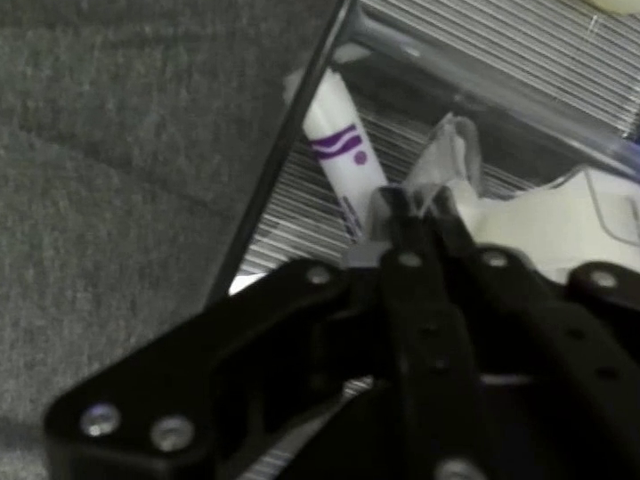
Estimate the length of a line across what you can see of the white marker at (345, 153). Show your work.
Physical size: about 1.6 cm
Edge pixels: (320, 165), (370, 143)
Apparent size = sqrt((370 - 320)^2 + (165 - 143)^2) = 55 px
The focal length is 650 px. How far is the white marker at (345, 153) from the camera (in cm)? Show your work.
Distance = focal length * physical size / apparent size = 650 * 1.6 / 55 = 18.9 cm
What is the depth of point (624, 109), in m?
0.223
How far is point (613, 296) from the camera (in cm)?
11.5
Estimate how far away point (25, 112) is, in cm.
18.0
